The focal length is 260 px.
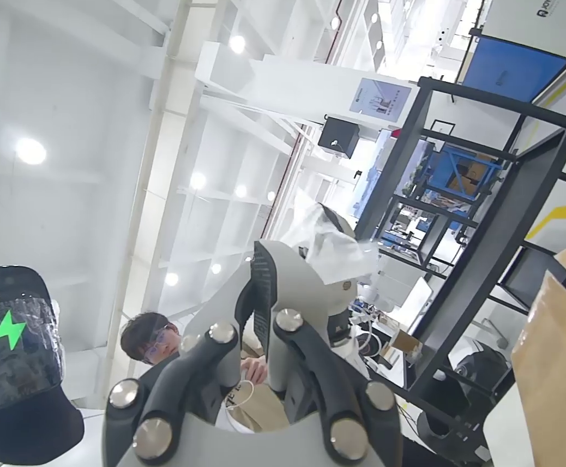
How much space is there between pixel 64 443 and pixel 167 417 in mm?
418

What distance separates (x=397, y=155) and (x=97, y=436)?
2.780ft

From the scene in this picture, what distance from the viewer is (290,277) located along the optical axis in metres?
0.113

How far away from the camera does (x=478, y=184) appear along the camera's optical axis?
3.498 meters

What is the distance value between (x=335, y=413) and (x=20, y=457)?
453 mm

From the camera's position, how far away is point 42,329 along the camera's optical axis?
0.356 meters

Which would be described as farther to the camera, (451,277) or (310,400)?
(451,277)

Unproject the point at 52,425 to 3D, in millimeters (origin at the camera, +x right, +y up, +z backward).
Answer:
(-313, -261, -302)

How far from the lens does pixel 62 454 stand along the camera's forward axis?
10.98 inches

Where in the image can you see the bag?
(331, 239)

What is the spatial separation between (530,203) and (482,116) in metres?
3.942

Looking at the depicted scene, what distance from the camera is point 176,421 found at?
0.058 meters

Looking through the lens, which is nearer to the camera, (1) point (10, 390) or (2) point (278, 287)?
(2) point (278, 287)

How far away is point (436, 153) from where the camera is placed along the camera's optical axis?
12.178 ft

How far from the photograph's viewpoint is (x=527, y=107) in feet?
2.061

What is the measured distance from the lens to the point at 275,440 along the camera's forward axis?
57 millimetres

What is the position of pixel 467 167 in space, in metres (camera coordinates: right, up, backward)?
(2.356, 0.814, -3.573)

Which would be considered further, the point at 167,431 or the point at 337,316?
the point at 337,316
